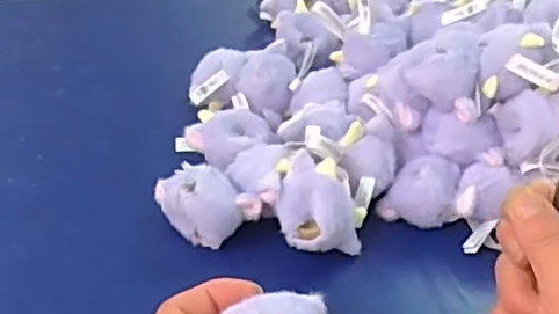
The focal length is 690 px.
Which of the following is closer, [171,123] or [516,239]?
[516,239]

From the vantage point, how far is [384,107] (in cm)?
53.0

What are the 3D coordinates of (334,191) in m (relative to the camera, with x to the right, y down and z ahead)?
(0.037, 0.023, 0.460)

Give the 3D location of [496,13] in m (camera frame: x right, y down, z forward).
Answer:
(0.175, -0.116, 0.561)

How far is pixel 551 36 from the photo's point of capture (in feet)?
1.59

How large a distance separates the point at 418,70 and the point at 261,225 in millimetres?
156

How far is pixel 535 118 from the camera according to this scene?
0.47m

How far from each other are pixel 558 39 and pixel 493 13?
0.282 ft

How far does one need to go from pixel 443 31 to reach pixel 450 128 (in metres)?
0.10

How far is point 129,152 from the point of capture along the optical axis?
1.743ft

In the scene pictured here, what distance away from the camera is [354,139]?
1.616 feet

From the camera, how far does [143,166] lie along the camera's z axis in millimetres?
522

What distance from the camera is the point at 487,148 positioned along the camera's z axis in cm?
48.5

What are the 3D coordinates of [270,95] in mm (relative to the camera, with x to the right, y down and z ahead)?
(-7, -50, 565)

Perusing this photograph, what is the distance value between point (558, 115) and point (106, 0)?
1.604 ft

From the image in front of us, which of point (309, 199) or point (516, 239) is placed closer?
point (516, 239)

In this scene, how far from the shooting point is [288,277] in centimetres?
45.7

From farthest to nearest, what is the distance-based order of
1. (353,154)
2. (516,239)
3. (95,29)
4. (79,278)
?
(95,29), (353,154), (79,278), (516,239)

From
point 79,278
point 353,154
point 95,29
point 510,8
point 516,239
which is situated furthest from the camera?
point 95,29

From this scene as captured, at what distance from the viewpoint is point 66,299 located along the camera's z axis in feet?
1.41

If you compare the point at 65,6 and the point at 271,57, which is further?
the point at 65,6

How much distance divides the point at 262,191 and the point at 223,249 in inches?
1.90

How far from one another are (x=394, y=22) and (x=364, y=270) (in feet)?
0.76
